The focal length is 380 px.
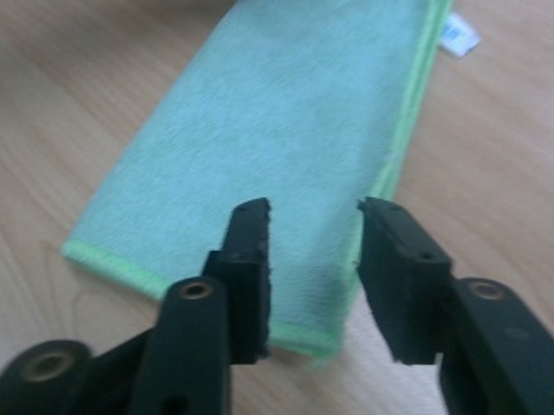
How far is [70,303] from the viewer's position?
157mm

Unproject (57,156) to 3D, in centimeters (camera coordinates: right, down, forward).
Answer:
(-11.2, -2.6, 19.3)

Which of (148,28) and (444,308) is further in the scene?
(148,28)

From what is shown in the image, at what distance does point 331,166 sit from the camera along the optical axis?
175 mm

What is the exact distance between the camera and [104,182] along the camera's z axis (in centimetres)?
17.8

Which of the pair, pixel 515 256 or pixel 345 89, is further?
pixel 345 89

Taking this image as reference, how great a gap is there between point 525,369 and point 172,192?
0.148m

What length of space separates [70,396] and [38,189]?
0.164 m

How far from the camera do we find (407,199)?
17.1 centimetres

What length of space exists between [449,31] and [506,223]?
12.9cm

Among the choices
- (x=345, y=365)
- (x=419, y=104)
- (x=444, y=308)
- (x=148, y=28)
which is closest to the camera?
(x=444, y=308)

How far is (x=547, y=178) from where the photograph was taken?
173mm

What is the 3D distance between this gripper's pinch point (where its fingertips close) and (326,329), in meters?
0.042

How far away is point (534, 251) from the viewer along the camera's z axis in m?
0.156

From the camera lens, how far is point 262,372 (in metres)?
0.141

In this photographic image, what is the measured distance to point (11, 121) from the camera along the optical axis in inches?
8.14

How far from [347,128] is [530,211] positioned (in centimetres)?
9.1

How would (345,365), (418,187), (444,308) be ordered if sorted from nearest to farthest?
(444,308) → (345,365) → (418,187)

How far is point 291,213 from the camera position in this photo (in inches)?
6.51

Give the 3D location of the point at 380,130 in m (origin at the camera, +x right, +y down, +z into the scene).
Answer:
(0.050, -0.038, 0.183)

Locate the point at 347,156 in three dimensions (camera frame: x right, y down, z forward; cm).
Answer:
(3.3, -2.4, 17.7)

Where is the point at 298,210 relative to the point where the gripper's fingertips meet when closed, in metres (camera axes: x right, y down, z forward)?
(-0.001, -0.005, 0.053)

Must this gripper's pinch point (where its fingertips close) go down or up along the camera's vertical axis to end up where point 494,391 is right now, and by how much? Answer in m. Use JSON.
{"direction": "down", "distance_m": 0.019}

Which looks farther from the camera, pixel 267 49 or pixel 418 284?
pixel 267 49

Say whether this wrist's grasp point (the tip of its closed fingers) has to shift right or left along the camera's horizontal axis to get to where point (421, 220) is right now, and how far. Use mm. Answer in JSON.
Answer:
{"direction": "right", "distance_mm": 54}

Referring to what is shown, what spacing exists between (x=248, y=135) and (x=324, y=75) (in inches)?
2.19

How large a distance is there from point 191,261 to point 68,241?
57 mm
